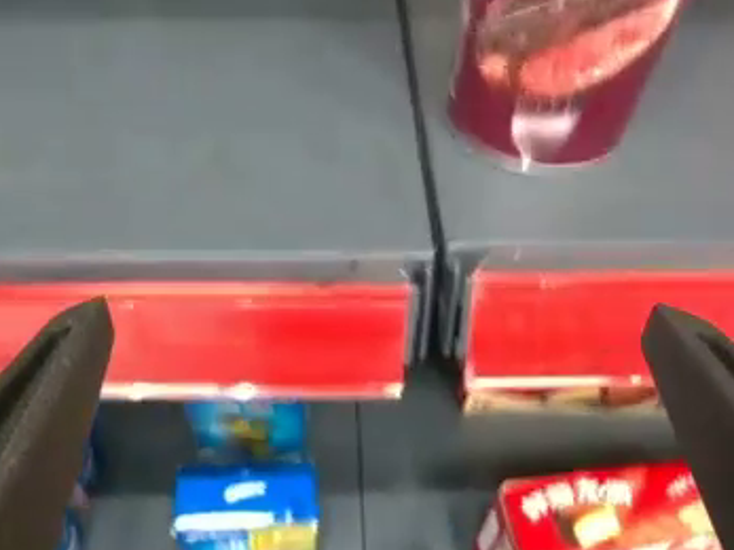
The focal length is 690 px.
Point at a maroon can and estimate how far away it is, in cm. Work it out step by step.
Location: (559, 51)
Opposite edges: (455, 66), (652, 66)
Size in the image = 652 - 455 = 197 px
Real size ≈ 6.1 cm
Depth = focal length * real size / size in the image = 690 * 6.1 / 197 = 21.4 cm
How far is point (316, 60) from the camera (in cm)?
27.7
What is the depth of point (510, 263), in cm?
21.7
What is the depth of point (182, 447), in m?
0.638
